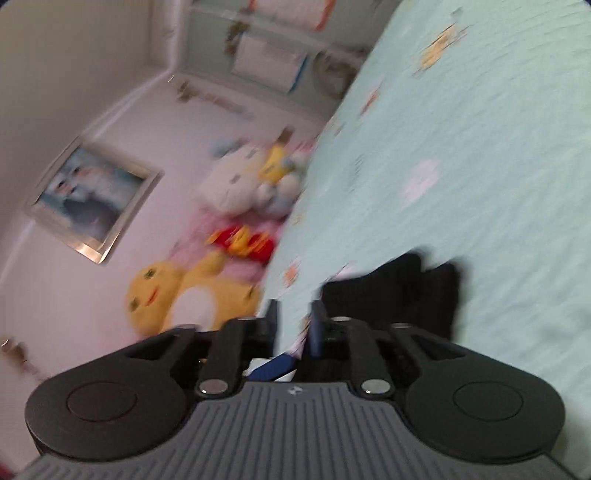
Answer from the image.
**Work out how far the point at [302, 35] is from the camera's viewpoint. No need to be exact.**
approximately 1.7 meters

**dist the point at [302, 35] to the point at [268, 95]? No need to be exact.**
approximately 0.7 meters

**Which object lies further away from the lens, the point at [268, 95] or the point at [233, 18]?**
the point at [268, 95]

